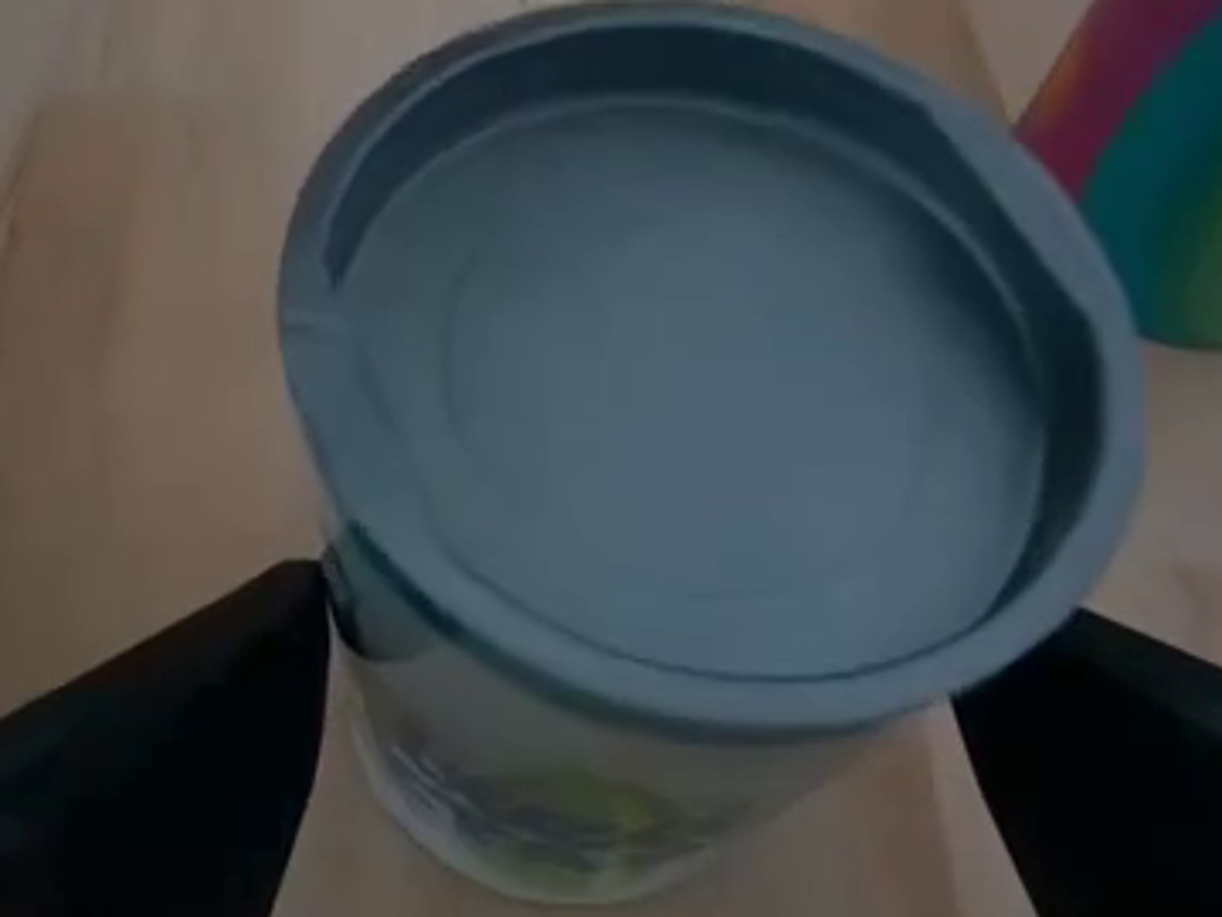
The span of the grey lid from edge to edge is 61 millimeters.
